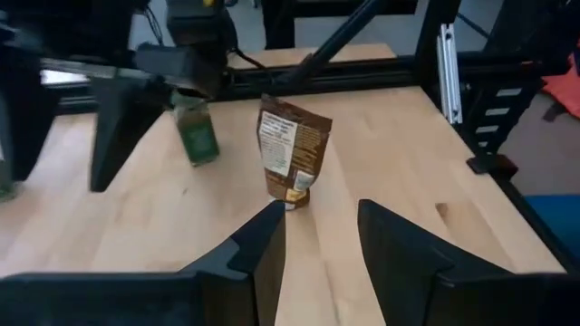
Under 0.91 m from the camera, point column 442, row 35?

yes

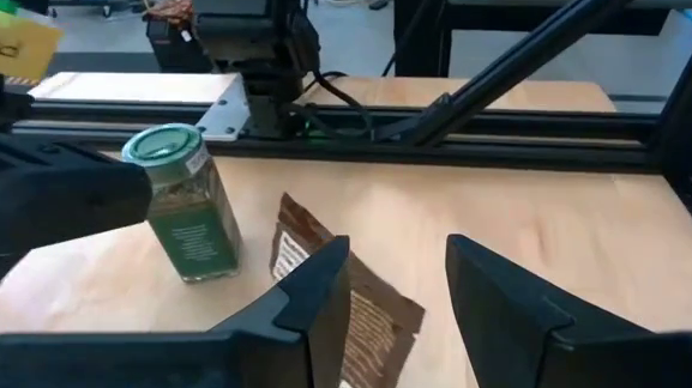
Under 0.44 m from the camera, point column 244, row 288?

yes

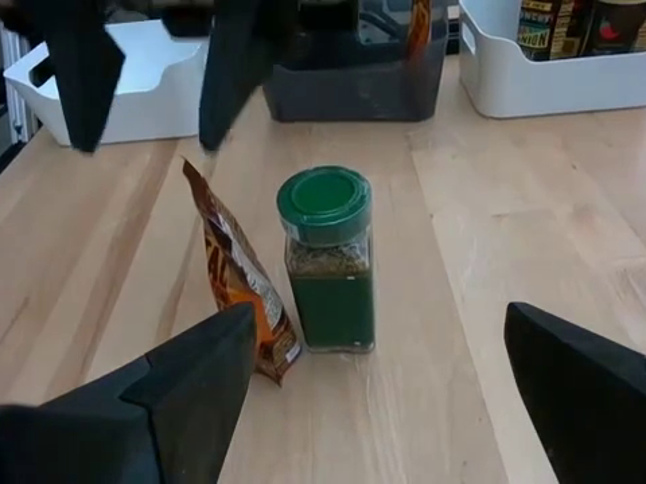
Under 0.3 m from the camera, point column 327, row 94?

no

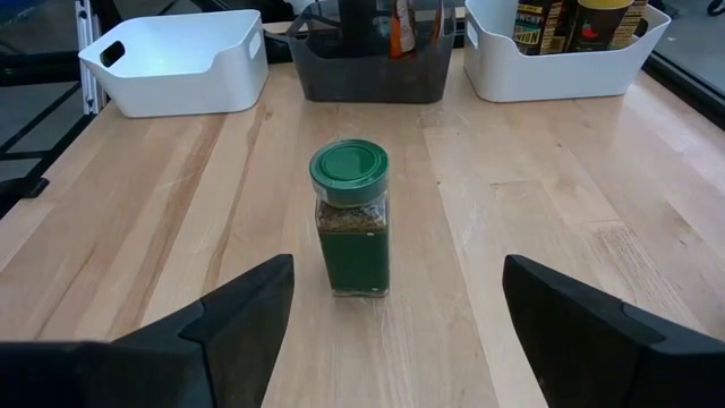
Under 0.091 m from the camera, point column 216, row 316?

yes

